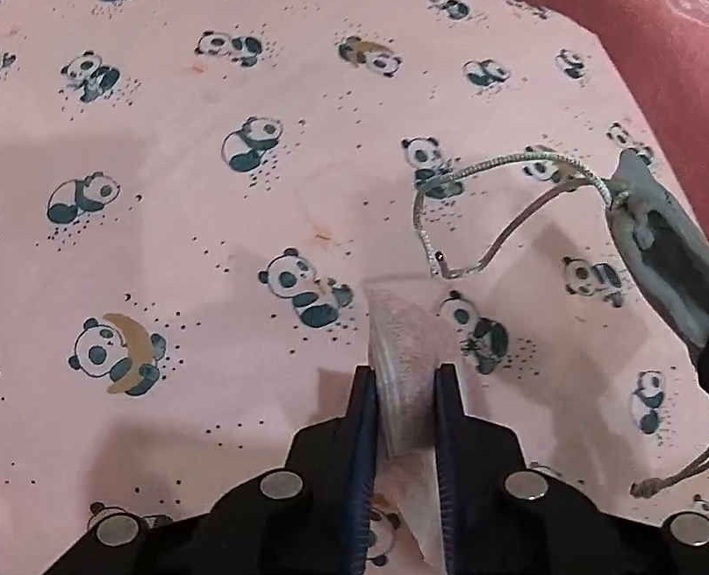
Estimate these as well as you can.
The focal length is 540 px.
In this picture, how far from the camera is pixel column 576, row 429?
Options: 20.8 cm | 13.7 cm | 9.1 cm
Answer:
20.8 cm
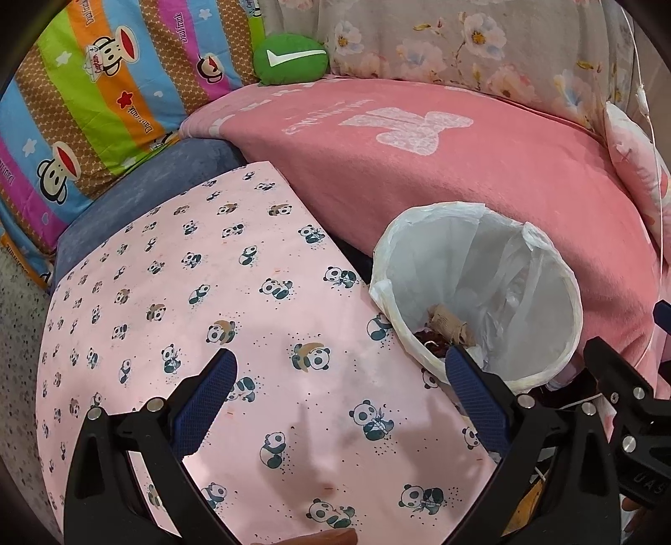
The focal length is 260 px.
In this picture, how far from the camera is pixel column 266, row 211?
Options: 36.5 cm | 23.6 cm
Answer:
36.5 cm
